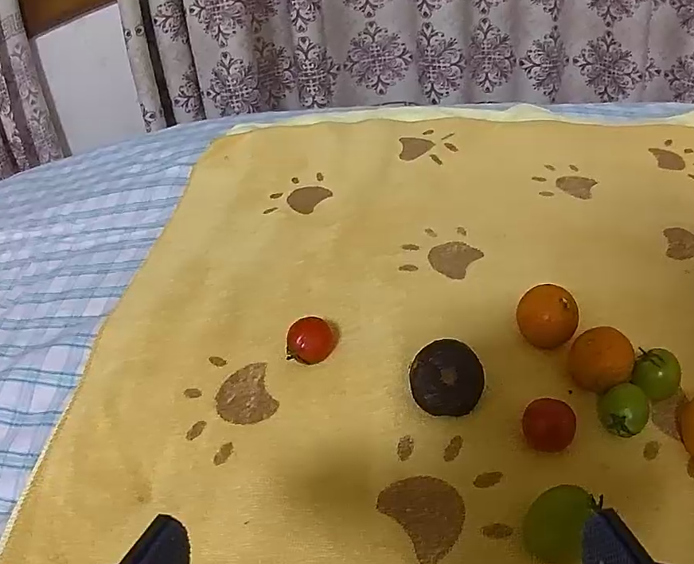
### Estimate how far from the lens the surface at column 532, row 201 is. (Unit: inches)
15.4 inches

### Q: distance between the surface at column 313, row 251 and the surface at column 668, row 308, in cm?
25.6 centimetres

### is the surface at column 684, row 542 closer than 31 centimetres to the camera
yes

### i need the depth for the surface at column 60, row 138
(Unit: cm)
94.7 centimetres

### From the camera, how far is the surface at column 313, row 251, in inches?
14.4 inches

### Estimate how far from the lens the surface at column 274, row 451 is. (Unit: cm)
23.8 centimetres

